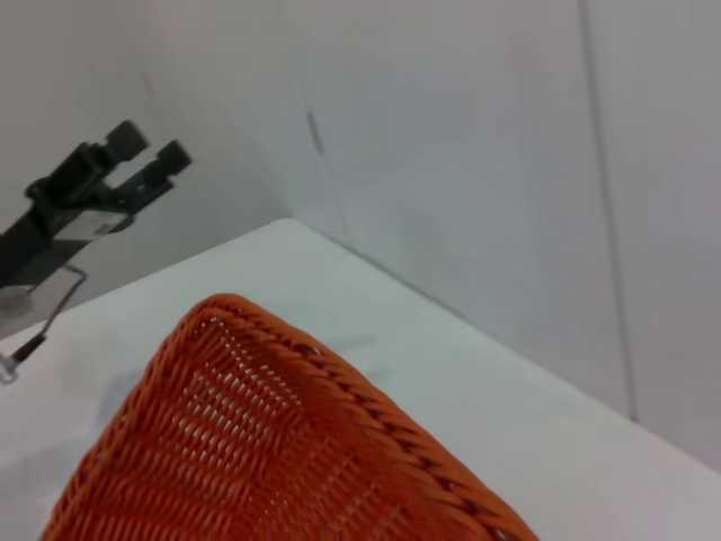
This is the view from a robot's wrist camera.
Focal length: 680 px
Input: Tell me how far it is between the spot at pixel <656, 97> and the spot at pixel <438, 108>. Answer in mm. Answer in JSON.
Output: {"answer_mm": 198}
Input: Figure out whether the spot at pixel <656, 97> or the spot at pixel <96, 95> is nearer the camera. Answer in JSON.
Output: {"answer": "spot at pixel <656, 97>"}
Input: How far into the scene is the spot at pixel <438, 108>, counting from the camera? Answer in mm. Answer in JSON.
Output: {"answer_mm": 501}
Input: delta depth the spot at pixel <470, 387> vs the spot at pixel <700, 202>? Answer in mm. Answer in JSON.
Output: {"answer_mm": 224}
